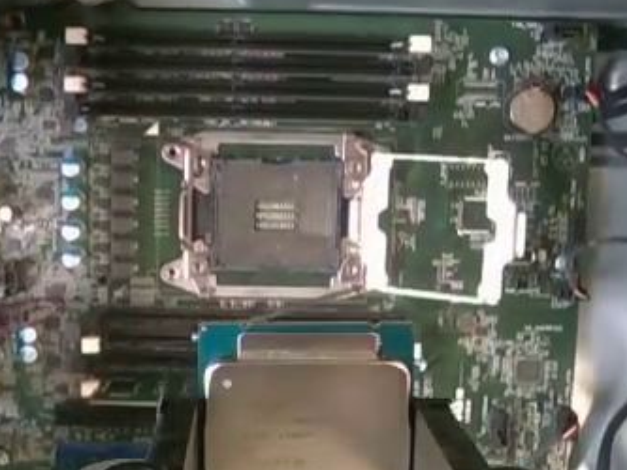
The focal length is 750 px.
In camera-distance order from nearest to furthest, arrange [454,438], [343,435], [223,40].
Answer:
[454,438] → [343,435] → [223,40]

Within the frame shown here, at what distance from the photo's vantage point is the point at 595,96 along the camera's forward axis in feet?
1.121

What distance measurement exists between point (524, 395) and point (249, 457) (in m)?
0.241

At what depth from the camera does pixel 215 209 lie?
0.338 m

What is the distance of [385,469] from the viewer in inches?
6.37

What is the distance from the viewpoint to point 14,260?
330mm

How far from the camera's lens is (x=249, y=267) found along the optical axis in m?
0.344

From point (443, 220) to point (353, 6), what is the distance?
106 millimetres

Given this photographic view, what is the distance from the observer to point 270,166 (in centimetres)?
33.6

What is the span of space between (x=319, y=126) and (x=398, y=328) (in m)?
0.183

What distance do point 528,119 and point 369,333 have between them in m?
0.206

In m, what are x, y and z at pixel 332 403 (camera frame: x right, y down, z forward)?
(0.004, 0.035, 0.159)

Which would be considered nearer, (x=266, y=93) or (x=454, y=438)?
(x=454, y=438)

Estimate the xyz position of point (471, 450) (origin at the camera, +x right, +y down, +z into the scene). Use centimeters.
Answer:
(2.7, 3.8, 13.5)

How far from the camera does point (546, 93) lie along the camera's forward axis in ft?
1.118

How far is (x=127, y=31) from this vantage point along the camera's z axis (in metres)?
0.321

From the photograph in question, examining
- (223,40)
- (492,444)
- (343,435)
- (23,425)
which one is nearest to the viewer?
(343,435)

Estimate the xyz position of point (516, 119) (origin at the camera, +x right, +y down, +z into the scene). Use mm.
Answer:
(91, -52, 341)

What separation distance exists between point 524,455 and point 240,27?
245 mm

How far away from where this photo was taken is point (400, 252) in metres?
0.351

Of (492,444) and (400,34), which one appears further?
(492,444)

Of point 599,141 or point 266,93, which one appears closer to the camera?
point 266,93
